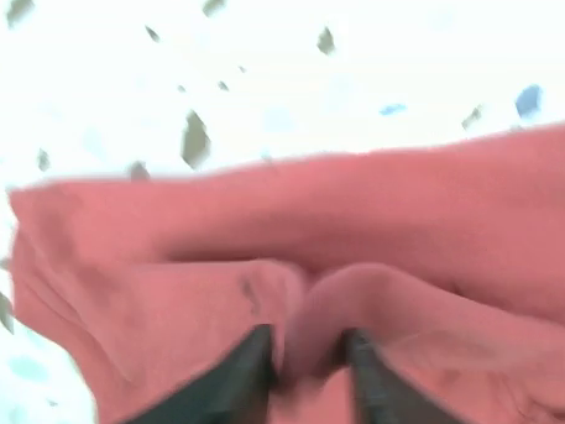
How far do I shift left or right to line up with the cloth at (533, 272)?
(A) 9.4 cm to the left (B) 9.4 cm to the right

B

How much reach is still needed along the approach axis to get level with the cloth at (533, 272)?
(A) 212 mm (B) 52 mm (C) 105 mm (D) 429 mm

B

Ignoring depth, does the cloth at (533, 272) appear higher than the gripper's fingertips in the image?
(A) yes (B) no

A

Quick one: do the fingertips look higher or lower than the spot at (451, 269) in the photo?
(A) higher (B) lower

B

